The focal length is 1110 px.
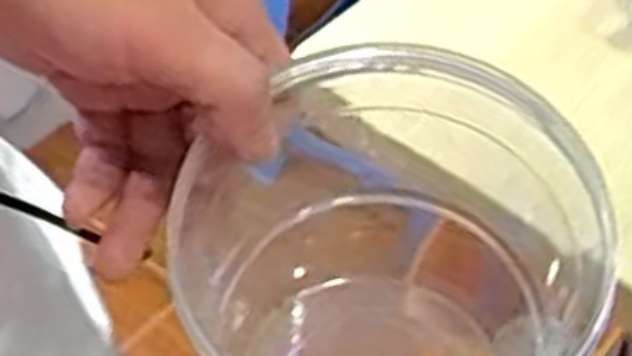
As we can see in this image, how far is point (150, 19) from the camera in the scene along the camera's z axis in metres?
0.343

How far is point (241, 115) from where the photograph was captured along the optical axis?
0.352 m

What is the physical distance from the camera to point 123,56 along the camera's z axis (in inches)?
13.56

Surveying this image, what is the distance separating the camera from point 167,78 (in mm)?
347

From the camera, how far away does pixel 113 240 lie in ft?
1.319

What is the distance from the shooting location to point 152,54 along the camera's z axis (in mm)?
344

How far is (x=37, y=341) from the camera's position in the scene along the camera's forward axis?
0.603m

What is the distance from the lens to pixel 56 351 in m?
0.612
